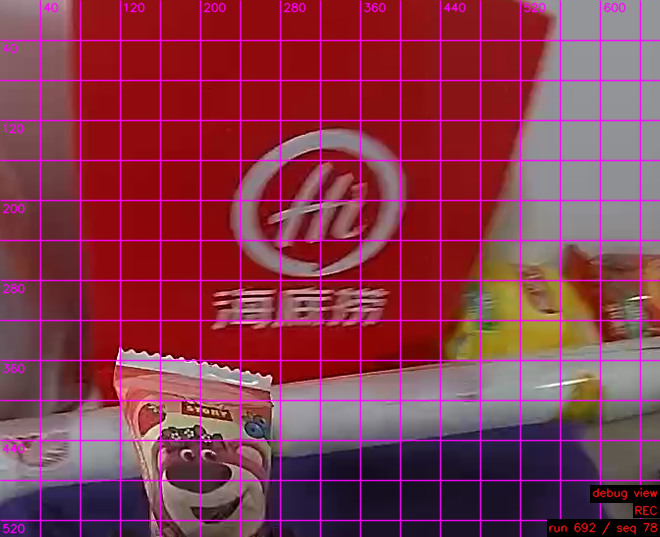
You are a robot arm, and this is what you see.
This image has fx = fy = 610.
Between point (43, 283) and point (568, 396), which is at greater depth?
point (568, 396)
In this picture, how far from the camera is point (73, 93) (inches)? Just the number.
8.7
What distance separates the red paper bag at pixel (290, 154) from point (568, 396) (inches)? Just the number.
9.7
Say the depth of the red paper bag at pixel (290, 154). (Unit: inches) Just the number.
10.7
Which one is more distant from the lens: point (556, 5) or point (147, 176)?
point (556, 5)
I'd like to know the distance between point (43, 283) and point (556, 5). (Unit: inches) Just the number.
16.4
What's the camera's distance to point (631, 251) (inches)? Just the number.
24.1
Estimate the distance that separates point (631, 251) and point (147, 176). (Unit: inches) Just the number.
21.5
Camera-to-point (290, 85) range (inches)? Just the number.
10.0
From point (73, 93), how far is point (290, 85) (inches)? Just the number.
3.6
